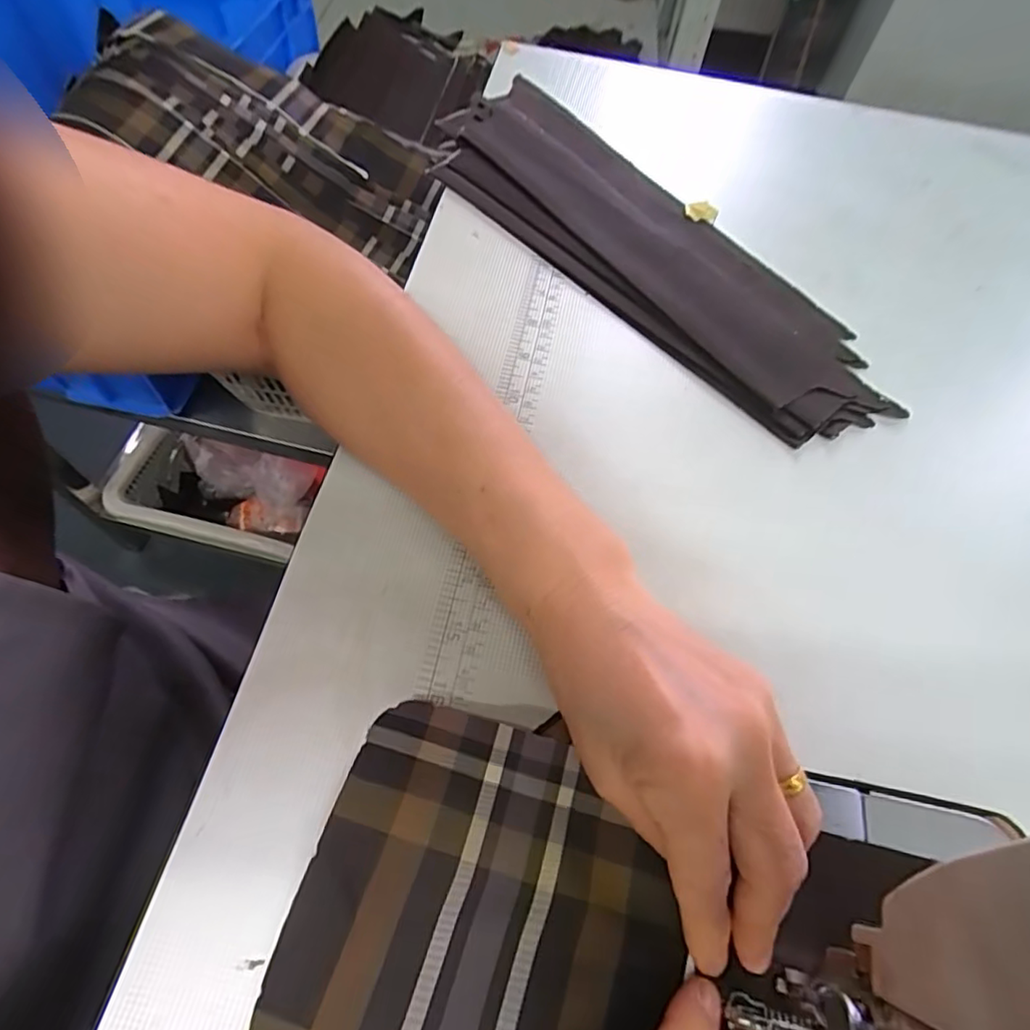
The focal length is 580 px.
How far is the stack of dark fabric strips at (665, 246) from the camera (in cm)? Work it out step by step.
Opposite edges: (460, 110), (872, 426)
Actual span ≈ 31.7 cm
Span in pixels = √((872 - 460)² + (426 - 110)²) = 519 px
Distance = focal length × actual span / span in pixels = 580 × 31.7 / 519 = 35.4 cm
